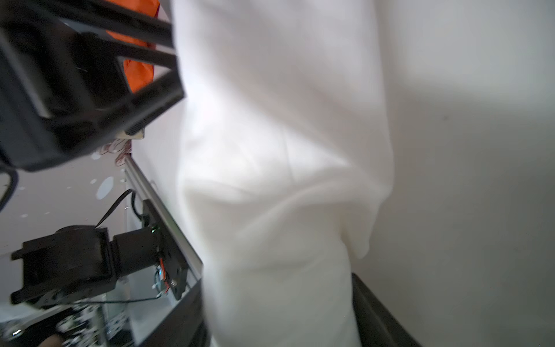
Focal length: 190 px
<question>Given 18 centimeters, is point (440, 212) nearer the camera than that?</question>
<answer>Yes</answer>
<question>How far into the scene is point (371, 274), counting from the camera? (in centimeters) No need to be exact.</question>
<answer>~11 centimeters</answer>
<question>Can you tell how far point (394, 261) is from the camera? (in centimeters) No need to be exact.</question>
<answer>~10 centimeters</answer>
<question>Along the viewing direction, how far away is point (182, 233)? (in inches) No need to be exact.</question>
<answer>~12 inches</answer>
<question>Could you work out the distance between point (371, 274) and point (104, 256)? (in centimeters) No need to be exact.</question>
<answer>~34 centimeters</answer>
